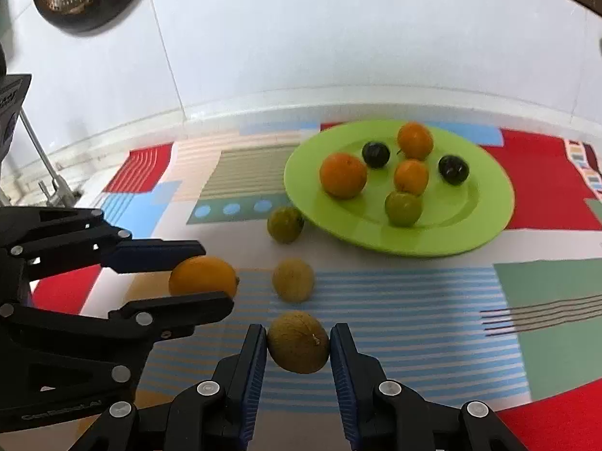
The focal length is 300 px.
After a quarter turn clockwise, is the green fruit at <402, 207> above or below the brownish-yellow fruit at <292, 277>?
below
If a cover slid in from the right edge of the image, would the yellow fruit at <201, 274> be hidden after or before the green fruit at <402, 207>?
after
In a left-right flipped copy of this picture, which side would the yellow fruit at <201, 274> be on relative to the brownish-yellow fruit at <292, 277>, right or left?
right
Someone ordered these by distance from the lens, farthest first: the yellow fruit at <201, 274>, then the green fruit at <402, 207>. Is that correct or wrong?
wrong
For a loop over y counting up from 0 in top-left-origin pixel coordinates, which is reached first, the brownish-yellow fruit at <292, 277> or the green fruit at <402, 207>?
the green fruit
If a background remover erased everything farther away than the nearer of the green fruit at <402, 207> and the yellow fruit at <201, 274>, would the green fruit at <402, 207> survive?
no
